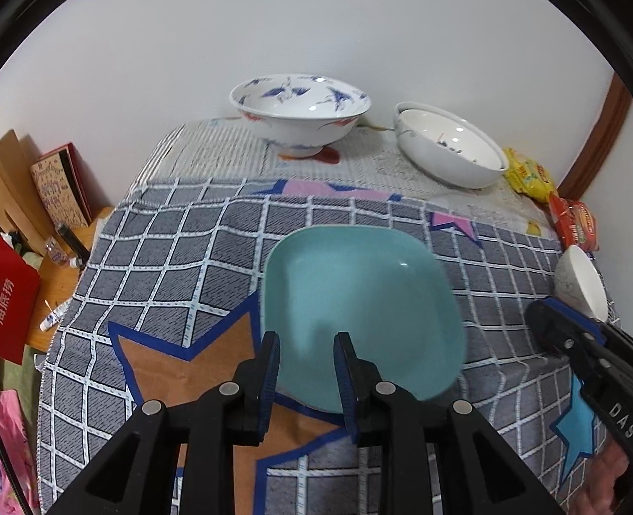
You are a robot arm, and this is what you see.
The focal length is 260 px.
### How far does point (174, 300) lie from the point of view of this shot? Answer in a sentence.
I'd estimate 0.173 metres.

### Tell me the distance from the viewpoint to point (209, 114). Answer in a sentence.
The camera is 0.378 metres from point (209, 114).

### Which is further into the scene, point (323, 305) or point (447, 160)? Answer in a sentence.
Point (447, 160), it's more distant.

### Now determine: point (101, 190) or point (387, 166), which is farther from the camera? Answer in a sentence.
I think point (101, 190).

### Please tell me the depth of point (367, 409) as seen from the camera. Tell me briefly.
Estimated at 0.070 metres.

